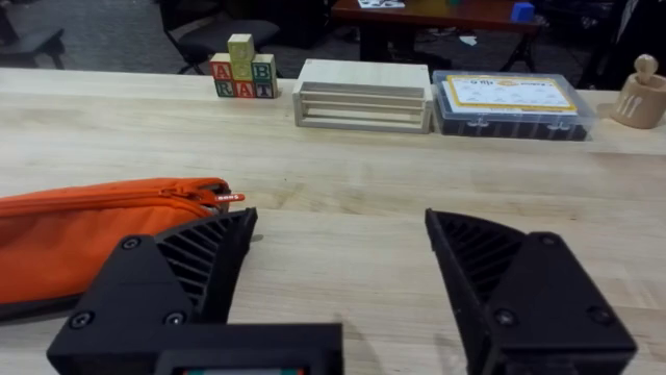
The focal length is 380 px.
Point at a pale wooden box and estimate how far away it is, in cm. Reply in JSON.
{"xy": [355, 95], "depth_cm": 52.5}
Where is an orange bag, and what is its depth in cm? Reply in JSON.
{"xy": [66, 225], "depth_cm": 29.0}
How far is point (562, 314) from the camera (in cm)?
10.7
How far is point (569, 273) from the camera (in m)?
0.12
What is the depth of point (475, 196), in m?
0.43
